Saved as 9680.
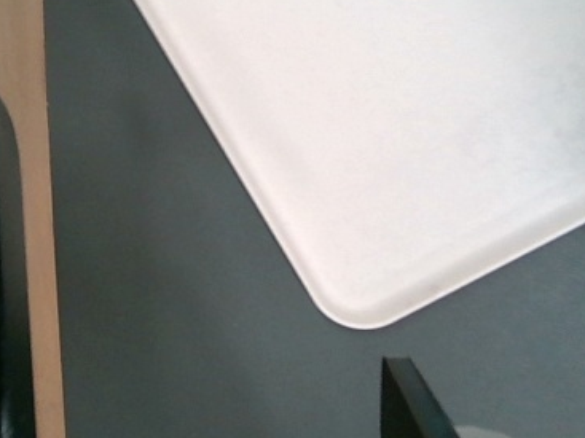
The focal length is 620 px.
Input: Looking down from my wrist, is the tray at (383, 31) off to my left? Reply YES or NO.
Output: NO
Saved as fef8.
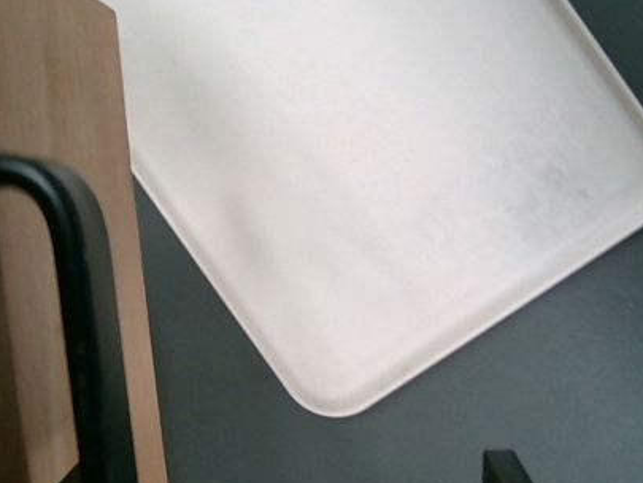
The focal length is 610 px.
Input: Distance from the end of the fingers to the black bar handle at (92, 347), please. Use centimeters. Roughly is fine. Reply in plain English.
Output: The black bar handle at (92, 347) is located 6 cm from the end effector's fingertips.
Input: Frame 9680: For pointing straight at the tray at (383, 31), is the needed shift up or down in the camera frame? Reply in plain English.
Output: In the camera picture, the vertical way to aim at the tray at (383, 31) is up.
